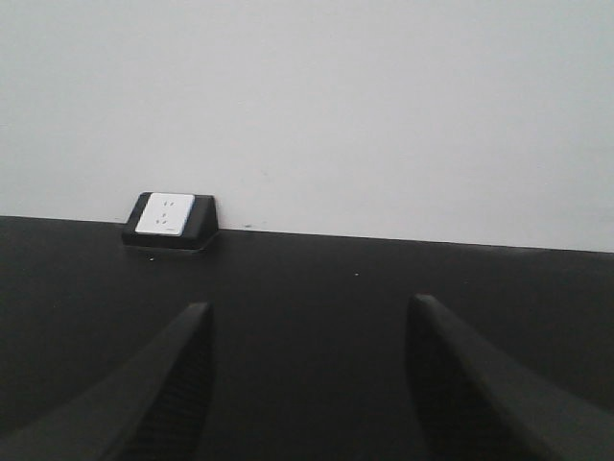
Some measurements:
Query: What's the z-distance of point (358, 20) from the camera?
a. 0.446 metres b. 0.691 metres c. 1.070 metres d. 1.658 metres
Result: b
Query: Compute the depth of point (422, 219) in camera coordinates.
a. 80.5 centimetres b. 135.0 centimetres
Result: a
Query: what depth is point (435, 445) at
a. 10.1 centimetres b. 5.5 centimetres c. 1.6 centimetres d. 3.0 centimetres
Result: a
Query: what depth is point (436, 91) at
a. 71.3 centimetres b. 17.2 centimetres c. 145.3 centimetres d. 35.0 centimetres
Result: a
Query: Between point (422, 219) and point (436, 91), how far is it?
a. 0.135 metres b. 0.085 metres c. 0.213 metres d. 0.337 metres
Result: c
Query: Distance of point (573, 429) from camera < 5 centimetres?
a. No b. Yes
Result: a
